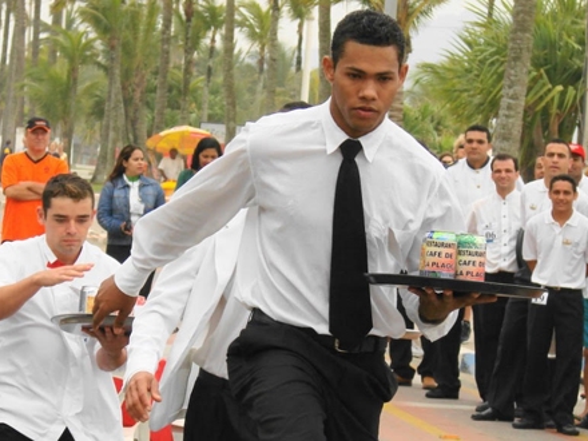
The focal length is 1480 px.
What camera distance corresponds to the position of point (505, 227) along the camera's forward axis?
11.7 meters

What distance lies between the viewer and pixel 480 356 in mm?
12121

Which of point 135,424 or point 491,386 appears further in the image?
point 491,386

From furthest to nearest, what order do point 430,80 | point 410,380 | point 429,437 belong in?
point 430,80 → point 410,380 → point 429,437

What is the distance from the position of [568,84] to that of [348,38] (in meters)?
24.0

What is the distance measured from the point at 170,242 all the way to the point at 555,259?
21.9 feet

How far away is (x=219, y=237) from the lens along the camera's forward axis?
194 inches

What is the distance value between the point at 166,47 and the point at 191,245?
39.4 m

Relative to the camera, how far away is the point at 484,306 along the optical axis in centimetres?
1197

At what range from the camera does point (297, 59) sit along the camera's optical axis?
192 feet

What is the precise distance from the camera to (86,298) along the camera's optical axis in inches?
216

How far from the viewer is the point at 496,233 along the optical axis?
11.8 metres

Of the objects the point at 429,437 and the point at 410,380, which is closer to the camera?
the point at 429,437

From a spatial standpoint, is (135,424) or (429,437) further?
(429,437)

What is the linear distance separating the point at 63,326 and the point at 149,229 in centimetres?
74

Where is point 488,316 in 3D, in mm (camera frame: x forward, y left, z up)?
(11997, -1564, -769)

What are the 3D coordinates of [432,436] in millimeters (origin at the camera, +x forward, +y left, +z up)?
(10322, -958, -1496)

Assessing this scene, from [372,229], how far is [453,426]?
6.72 m

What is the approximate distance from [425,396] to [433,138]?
35.9 metres

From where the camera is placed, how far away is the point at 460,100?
27808 millimetres

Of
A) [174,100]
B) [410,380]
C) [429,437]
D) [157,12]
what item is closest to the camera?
[429,437]

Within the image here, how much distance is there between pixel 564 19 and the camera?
2832 cm

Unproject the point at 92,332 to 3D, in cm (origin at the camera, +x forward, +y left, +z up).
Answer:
(517, 70, -39)
